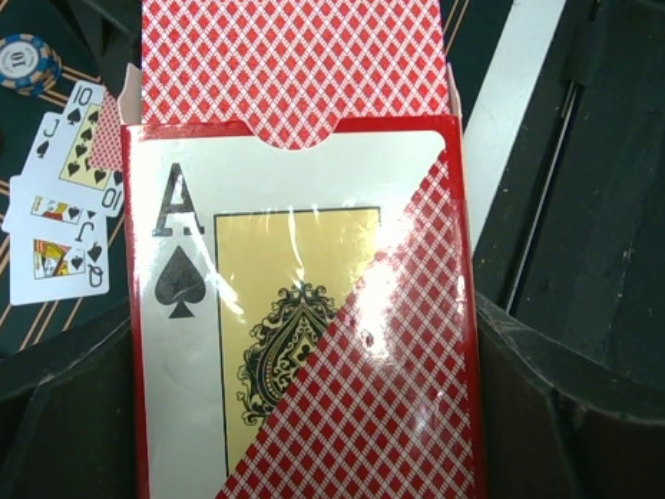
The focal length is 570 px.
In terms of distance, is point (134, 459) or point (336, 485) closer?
point (134, 459)

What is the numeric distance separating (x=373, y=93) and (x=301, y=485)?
75 mm

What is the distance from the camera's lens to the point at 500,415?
64 millimetres

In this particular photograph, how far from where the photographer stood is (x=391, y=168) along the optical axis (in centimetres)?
10.8

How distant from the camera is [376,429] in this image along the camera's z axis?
102 millimetres

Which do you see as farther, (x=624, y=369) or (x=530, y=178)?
(x=530, y=178)

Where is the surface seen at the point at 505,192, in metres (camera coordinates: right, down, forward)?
(0.120, -0.040, 0.390)

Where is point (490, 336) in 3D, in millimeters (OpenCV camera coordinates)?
(28, 15, 100)

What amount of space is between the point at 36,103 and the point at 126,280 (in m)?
0.141

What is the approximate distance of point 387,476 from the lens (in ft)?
0.334

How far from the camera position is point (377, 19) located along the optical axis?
0.116 m

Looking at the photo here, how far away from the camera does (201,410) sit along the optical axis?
10.0 cm

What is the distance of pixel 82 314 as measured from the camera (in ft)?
1.186

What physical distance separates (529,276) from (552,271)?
16 mm

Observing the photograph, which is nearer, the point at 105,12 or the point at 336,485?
the point at 336,485

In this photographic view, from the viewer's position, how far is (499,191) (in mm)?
390

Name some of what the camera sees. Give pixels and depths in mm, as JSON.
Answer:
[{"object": "red card box", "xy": [313, 362], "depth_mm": 102}]

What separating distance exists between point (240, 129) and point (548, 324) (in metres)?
0.316
